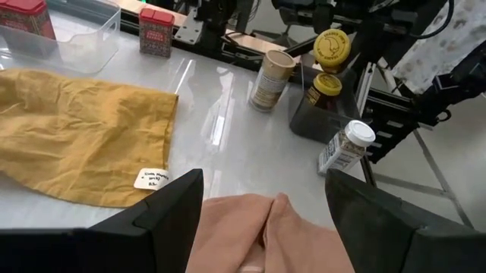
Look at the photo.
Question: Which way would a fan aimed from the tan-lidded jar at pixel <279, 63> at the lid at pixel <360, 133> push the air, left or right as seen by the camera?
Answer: Right

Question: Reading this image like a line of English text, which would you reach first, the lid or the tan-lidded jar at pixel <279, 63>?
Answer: The tan-lidded jar

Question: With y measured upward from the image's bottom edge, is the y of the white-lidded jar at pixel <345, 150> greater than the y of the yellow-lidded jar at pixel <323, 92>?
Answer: No

